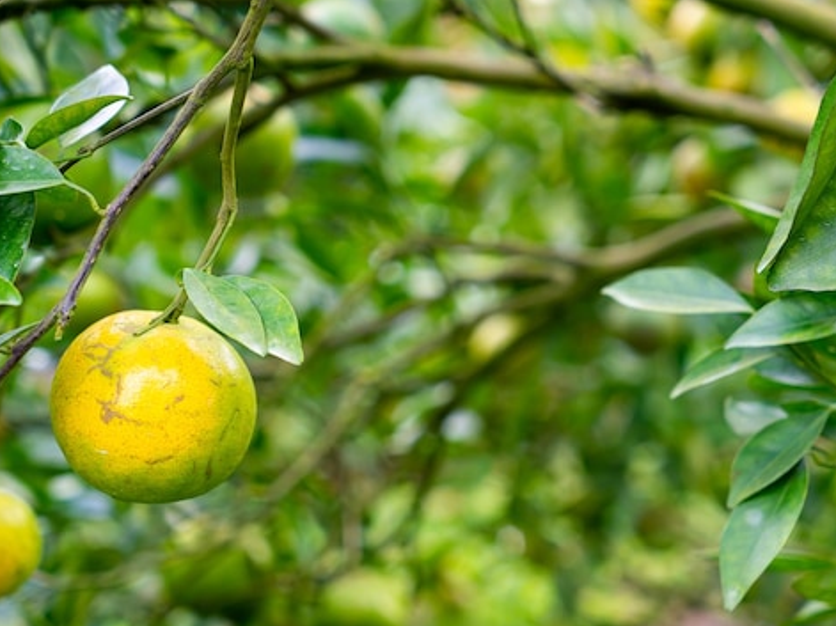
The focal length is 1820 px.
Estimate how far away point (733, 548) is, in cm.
64.7
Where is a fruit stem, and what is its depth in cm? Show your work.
Position in the image: (228, 188)
Endpoints: (174, 320), (252, 57)
Span in pixels = √((252 − 174)² + (320 − 57)²) = 274 px
Real span ≈ 9.1 cm
Distance from the camera = focal length × real span ÷ span in pixels = 1820 × 9.1 ÷ 274 = 60.4 cm
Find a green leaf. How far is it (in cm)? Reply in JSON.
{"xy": [828, 140], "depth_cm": 55.9}
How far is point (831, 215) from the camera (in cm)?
57.4
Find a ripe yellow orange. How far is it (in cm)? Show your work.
Position in the image: (151, 406)
Endpoints: (52, 387), (252, 428)
Span in pixels = √((252 − 52)² + (428 − 387)²) = 204 px
Real span ≈ 6.9 cm
Distance from the camera = focal length × real span ÷ span in pixels = 1820 × 6.9 ÷ 204 = 61.6 cm
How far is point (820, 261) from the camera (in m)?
0.573
